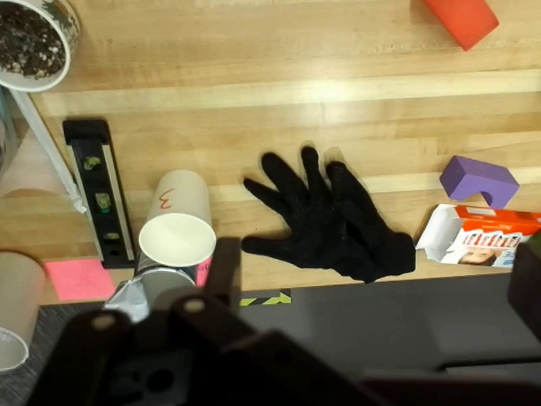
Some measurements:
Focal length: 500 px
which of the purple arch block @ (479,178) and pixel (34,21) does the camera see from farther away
the purple arch block @ (479,178)
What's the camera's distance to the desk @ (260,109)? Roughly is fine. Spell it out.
five hundred twenty-eight millimetres
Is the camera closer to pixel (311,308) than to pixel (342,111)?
no
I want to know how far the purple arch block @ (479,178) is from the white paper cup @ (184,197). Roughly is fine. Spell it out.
three hundred thirty-four millimetres
